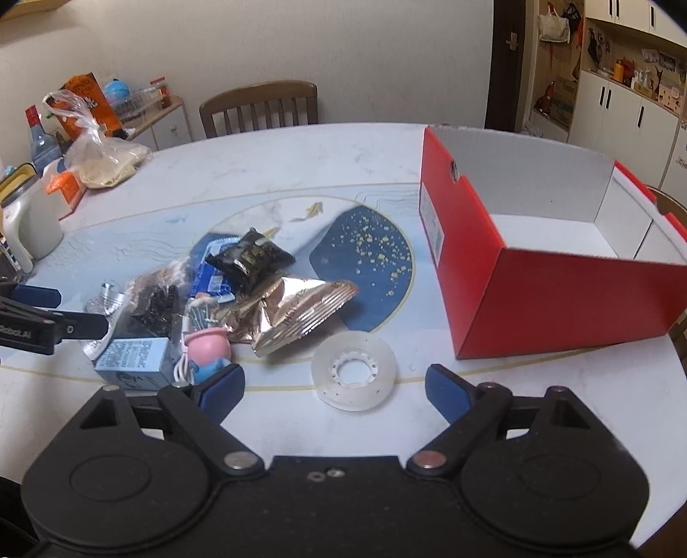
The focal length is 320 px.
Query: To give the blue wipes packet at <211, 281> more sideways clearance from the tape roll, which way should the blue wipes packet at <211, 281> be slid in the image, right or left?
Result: Left.
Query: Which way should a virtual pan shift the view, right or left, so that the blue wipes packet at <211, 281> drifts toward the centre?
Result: Left.
